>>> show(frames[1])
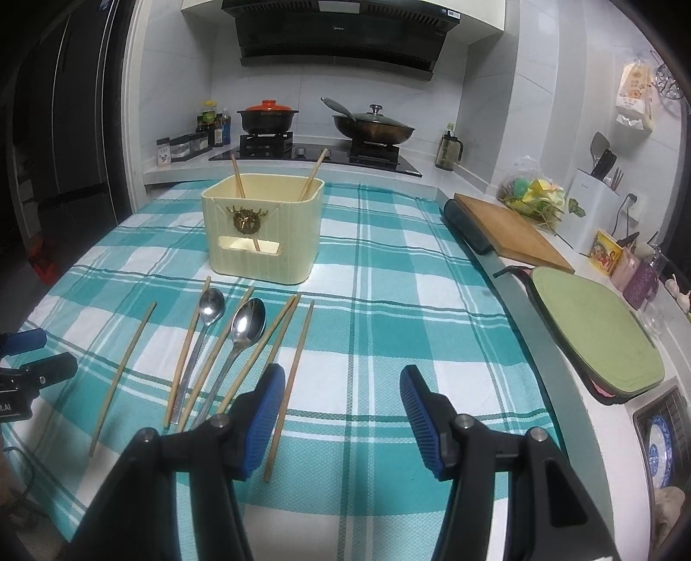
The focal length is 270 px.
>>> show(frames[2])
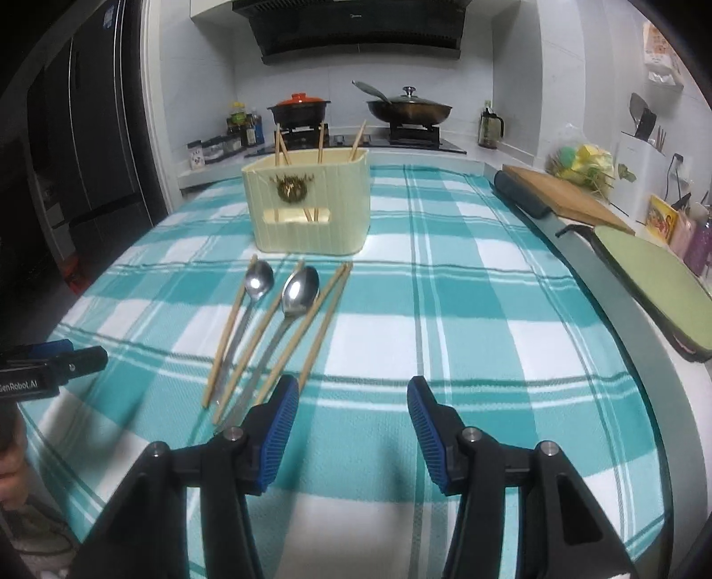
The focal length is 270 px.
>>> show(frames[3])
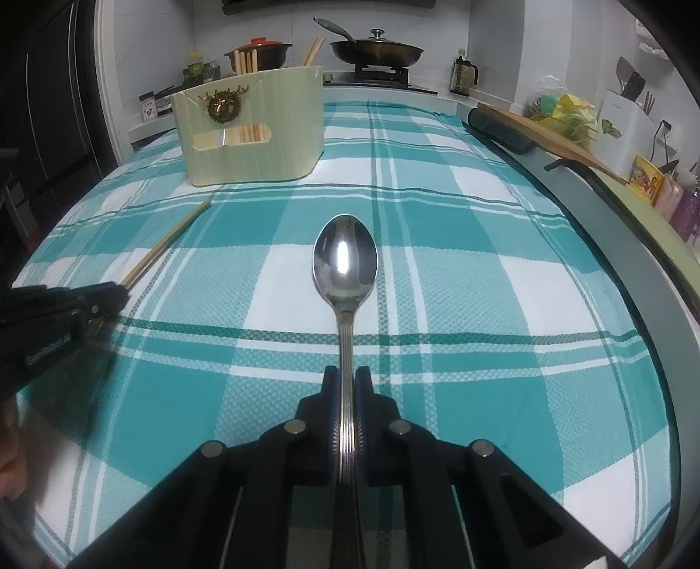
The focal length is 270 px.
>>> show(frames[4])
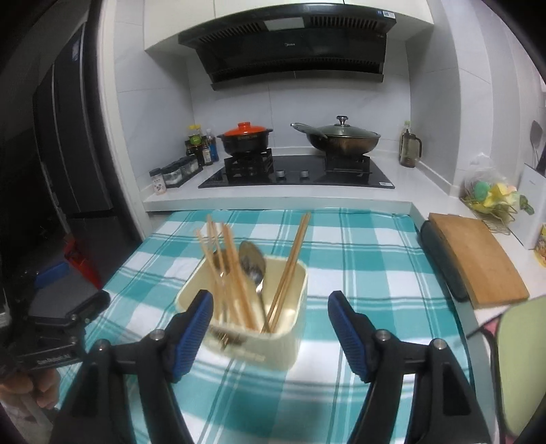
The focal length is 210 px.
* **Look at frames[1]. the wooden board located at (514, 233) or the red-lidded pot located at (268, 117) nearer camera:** The wooden board.
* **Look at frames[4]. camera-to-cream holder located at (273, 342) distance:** 206 mm.
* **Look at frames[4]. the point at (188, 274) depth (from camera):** 467 mm.
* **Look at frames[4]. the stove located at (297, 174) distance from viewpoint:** 781 mm.
